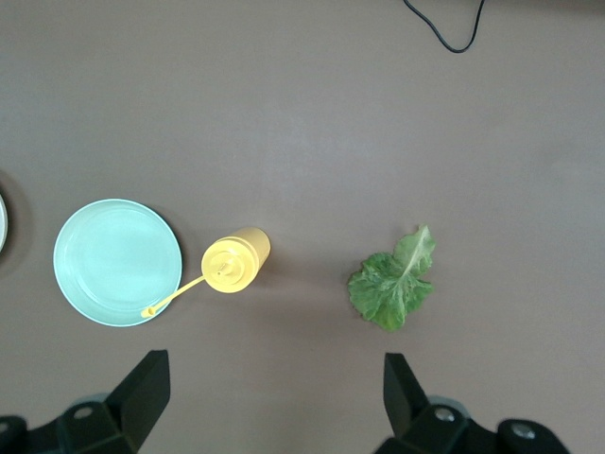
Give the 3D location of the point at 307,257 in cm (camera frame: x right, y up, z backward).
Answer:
(0.5, -4.6, -57.9)

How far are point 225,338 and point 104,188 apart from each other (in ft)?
1.001

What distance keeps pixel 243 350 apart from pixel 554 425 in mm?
527

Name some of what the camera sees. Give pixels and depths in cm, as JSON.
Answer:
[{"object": "brown table", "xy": [302, 124], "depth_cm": 56.1}, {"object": "lettuce leaf", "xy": [392, 280], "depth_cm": 56.3}, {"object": "mint-green plate", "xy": [118, 262], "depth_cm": 57.6}, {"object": "yellow squeeze bottle", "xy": [237, 264], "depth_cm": 40.5}]

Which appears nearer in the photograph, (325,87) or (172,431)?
(325,87)

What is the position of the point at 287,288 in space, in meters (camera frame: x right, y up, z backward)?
(-0.027, -0.096, -0.584)

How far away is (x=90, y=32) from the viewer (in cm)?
55.2

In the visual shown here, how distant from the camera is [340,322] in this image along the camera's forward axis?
0.588 meters

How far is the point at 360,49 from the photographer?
1.804 ft

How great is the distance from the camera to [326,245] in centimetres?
57.7

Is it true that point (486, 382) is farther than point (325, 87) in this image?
Yes

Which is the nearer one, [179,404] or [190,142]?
[190,142]

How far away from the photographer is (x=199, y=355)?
1.953 feet

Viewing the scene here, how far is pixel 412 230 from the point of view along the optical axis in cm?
57.5

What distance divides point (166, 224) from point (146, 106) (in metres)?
0.185

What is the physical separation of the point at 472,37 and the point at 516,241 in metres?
0.321

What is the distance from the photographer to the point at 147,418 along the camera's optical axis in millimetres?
129

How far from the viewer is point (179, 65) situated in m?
0.555
